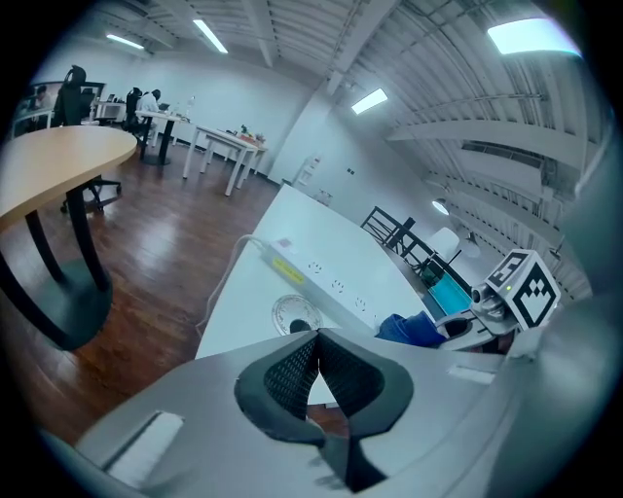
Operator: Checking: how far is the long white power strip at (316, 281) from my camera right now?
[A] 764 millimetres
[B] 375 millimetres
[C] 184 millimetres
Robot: C
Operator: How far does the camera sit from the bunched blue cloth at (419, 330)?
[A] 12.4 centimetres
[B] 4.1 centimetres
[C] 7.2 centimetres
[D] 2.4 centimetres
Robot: A
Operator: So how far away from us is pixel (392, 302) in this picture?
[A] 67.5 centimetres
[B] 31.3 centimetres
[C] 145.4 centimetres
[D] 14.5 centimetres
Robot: B
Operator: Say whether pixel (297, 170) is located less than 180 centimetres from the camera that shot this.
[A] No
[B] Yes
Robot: A
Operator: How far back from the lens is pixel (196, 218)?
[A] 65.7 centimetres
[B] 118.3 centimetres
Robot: B
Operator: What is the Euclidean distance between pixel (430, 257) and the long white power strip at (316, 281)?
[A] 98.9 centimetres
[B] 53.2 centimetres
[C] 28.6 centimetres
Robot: A
